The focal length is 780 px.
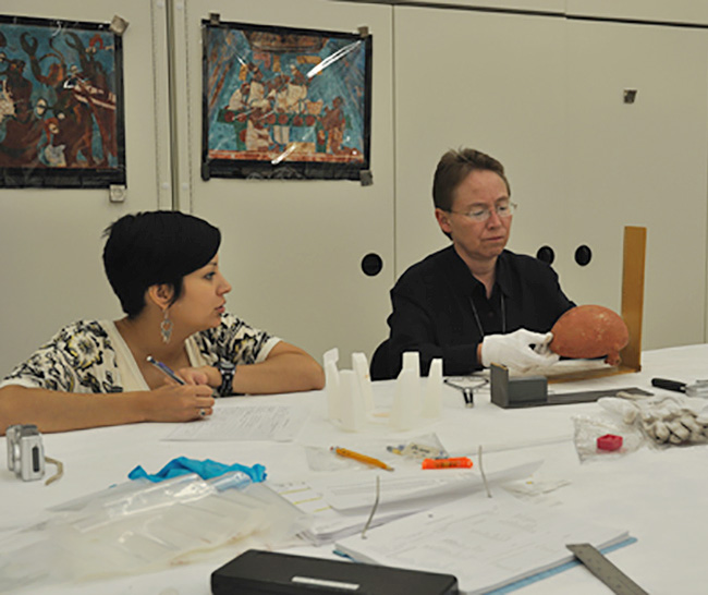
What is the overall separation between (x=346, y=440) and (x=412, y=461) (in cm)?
18

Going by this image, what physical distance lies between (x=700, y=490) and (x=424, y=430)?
0.49 m

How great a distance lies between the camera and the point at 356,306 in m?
2.86

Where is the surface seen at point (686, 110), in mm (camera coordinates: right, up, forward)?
(1394, 783, 3266)

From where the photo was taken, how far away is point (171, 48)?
8.37 feet

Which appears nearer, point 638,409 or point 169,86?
point 638,409

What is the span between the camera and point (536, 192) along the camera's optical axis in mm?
3039

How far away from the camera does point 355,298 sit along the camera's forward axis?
2.85 meters

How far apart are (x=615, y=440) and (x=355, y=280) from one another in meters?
1.63

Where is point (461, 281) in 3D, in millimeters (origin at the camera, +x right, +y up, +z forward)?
(317, 47, 2307)

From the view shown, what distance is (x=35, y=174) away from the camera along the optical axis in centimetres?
244

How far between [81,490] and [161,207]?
1.58m

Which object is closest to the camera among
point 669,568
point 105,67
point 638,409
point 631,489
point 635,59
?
point 669,568

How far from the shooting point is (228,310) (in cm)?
272

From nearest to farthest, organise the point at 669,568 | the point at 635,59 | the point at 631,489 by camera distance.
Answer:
the point at 669,568, the point at 631,489, the point at 635,59

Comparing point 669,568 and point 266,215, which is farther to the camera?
point 266,215

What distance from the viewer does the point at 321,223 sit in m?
2.78

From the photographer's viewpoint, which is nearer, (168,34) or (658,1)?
(168,34)

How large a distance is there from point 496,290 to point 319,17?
3.78ft

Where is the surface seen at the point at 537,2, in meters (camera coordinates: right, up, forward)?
(0.70, 1.12, 2.96)

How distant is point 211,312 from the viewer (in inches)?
71.6

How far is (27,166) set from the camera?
2428 millimetres

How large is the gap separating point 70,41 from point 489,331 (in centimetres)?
157
